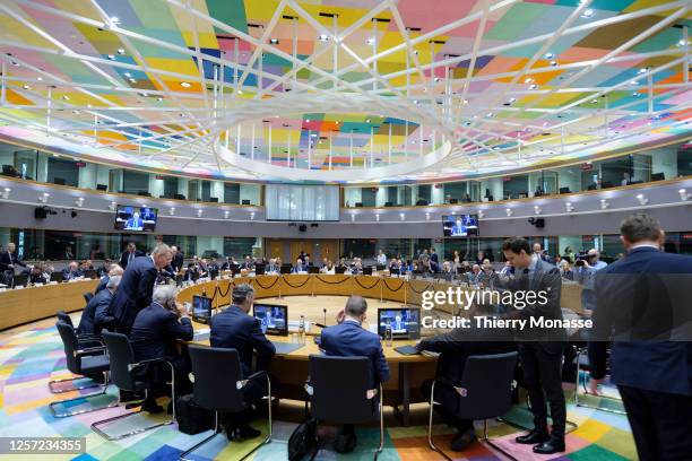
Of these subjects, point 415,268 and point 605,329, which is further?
point 415,268

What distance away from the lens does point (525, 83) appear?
8.97m

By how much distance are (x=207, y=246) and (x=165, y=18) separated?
1419 centimetres

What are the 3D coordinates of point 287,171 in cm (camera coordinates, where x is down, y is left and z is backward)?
(-206, 202, -1304)

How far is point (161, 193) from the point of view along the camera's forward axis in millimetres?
18453

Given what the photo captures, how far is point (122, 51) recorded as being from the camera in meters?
7.73

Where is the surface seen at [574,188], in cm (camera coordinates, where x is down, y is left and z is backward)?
(-177, -957, -1571)

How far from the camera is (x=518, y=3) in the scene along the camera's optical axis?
6.00 metres

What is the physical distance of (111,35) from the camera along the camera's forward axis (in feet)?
23.2

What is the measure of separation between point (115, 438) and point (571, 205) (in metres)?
15.9

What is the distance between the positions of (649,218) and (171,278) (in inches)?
337

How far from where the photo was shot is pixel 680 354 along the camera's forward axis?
1973 mm

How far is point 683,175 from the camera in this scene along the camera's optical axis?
1172 centimetres

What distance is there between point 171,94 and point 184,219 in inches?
460

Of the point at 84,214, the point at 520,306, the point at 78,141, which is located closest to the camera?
the point at 520,306

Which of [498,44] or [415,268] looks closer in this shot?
[498,44]

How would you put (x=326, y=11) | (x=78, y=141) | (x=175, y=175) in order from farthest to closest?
(x=175, y=175), (x=78, y=141), (x=326, y=11)

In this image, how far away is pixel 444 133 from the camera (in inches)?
350

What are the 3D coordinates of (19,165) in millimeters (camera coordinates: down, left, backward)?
(-2253, 11306, -13023)

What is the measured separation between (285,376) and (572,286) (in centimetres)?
789

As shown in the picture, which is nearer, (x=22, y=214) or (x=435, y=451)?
(x=435, y=451)

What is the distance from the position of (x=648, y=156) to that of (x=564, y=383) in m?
12.1

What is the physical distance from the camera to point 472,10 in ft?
20.8
